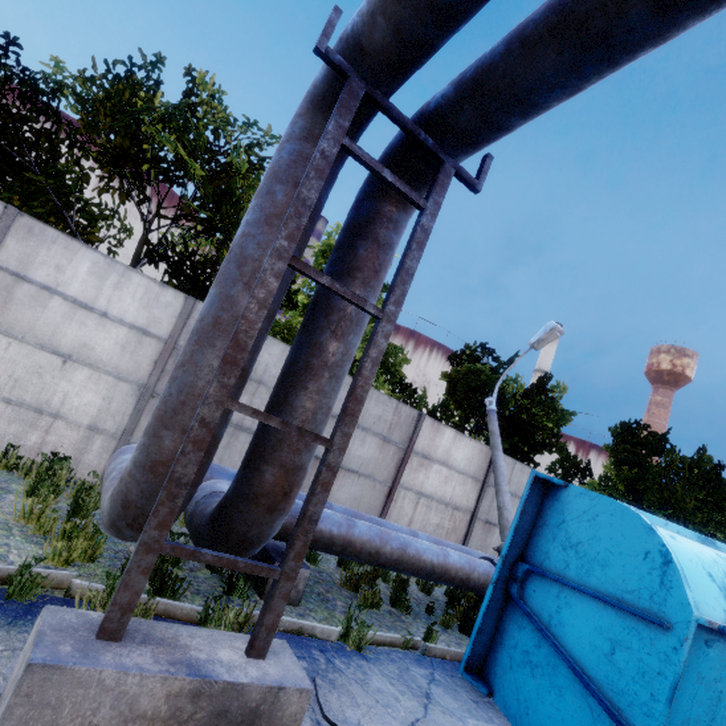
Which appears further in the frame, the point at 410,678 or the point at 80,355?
the point at 80,355

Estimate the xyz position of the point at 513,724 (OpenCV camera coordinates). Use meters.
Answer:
(1.69, 4.09, 4.76)

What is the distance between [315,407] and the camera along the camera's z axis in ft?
11.9

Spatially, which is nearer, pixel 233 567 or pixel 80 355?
pixel 233 567

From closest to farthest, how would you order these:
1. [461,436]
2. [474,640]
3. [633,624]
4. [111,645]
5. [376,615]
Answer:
[111,645] → [633,624] → [474,640] → [376,615] → [461,436]

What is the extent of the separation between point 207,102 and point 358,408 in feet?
31.3

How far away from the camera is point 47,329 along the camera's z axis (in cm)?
659

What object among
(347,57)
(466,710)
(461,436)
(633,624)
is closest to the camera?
(347,57)

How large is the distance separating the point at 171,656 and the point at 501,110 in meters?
4.28

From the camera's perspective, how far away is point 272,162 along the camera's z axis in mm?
3670

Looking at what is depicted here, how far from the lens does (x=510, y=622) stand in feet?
17.7

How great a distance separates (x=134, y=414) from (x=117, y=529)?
446 centimetres

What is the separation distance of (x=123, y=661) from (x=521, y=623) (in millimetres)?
4686

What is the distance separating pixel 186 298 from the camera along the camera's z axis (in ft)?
25.2

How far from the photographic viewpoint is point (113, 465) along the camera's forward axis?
4359mm

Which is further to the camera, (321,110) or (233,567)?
(321,110)

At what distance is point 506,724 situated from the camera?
482cm

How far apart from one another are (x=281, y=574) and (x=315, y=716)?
1621mm

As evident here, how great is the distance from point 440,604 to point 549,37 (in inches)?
364

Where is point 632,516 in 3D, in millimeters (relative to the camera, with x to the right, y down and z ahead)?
(2815, 1616, 4573)

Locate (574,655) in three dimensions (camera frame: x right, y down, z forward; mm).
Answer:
(2204, 3073, 4480)

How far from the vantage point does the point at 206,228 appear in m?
9.95

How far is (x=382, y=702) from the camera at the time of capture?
4160mm
